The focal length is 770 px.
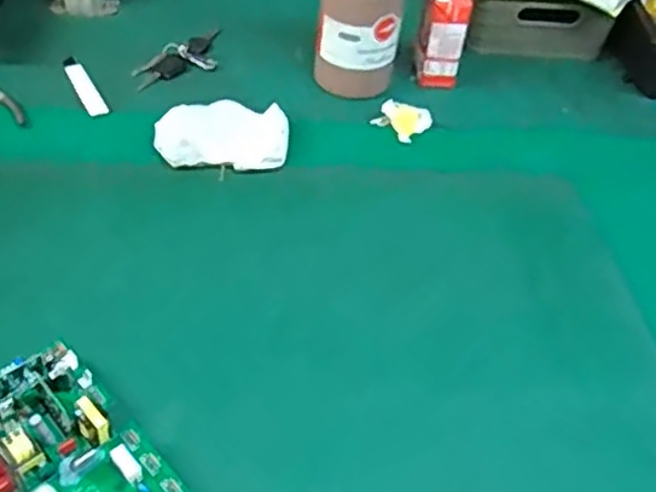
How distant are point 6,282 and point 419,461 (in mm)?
347

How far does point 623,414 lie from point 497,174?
28.2 centimetres

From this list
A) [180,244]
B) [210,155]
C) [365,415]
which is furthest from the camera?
[210,155]

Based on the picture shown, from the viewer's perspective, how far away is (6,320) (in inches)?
22.84

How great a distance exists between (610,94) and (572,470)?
1.691 ft

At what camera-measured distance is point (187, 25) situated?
0.97 meters

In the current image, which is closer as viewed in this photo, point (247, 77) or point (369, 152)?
point (369, 152)

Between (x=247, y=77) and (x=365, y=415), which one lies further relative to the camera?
(x=247, y=77)

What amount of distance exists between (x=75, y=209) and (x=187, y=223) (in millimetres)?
105

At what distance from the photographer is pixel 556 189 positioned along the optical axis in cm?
79.7

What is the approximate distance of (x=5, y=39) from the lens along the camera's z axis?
89.3 cm

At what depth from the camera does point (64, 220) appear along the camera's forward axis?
2.188ft

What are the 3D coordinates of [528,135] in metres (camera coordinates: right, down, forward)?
(0.212, -0.121, 0.857)

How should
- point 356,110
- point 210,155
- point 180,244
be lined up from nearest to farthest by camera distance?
point 180,244 < point 210,155 < point 356,110

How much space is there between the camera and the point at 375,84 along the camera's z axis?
0.88 m

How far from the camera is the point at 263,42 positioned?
94.6cm

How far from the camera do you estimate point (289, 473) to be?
53.5cm

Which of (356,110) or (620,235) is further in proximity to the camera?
(356,110)

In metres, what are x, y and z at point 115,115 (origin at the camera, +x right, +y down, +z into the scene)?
(-0.229, -0.140, 0.798)

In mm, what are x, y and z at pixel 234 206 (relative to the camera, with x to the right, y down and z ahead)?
(-87, -38, 704)

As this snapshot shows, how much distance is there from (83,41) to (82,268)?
0.40 m

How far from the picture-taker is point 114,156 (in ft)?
2.44

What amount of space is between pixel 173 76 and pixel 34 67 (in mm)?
165
